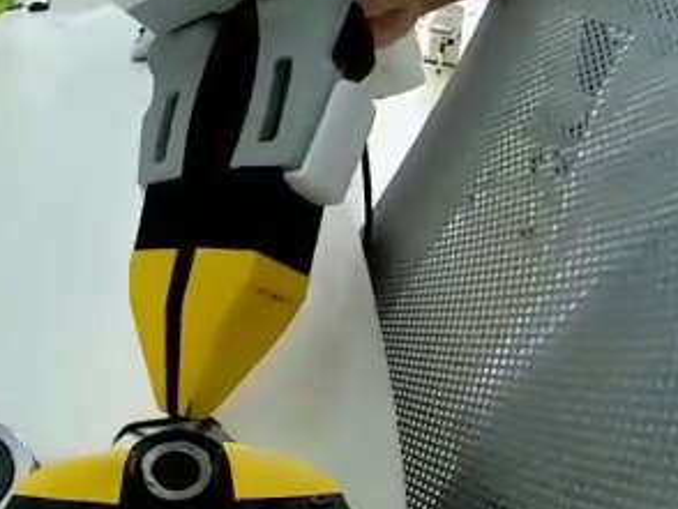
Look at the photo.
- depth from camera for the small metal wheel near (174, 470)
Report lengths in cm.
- 12.0 centimetres
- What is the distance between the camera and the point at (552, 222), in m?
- 0.176 metres
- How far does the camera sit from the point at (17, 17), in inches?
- 46.0 inches
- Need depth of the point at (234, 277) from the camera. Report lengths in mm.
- 126 millimetres
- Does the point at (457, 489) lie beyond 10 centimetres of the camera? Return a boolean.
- true
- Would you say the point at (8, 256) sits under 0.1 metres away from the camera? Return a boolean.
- false
